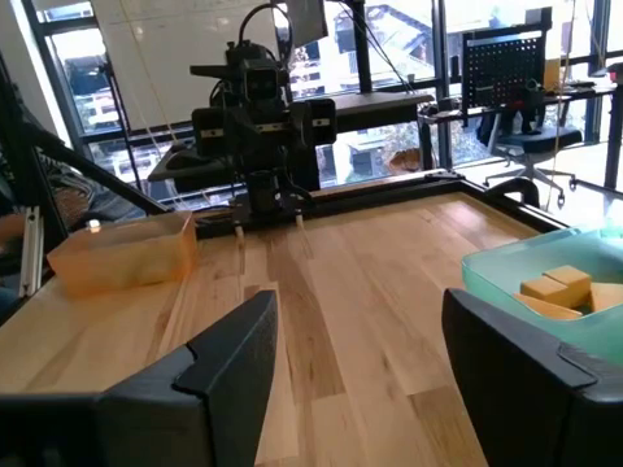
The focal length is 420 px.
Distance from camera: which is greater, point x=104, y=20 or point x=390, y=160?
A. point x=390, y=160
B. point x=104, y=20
A
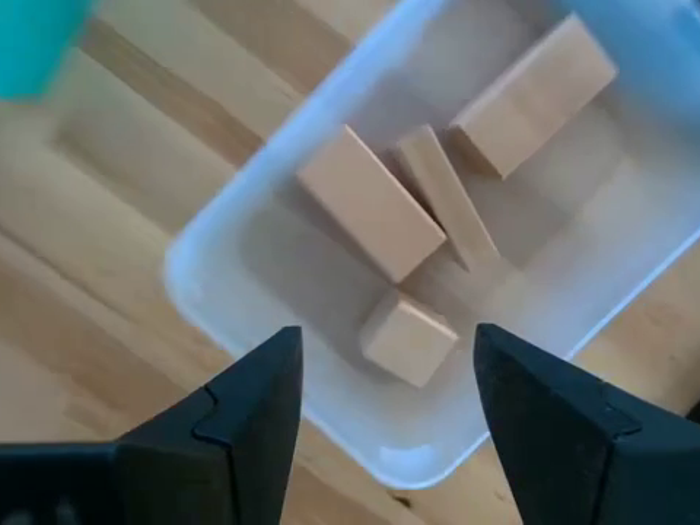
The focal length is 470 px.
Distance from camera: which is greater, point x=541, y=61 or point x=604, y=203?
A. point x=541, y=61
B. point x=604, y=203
B
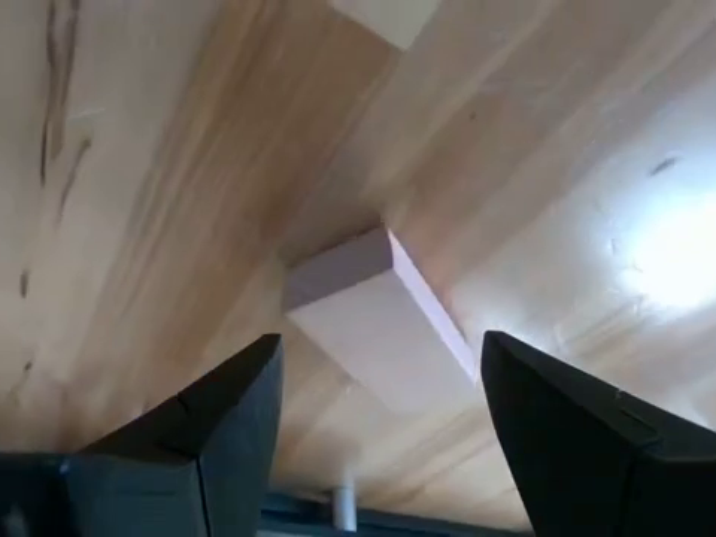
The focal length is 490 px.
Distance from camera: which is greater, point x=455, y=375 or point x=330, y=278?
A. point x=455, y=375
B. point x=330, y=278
A
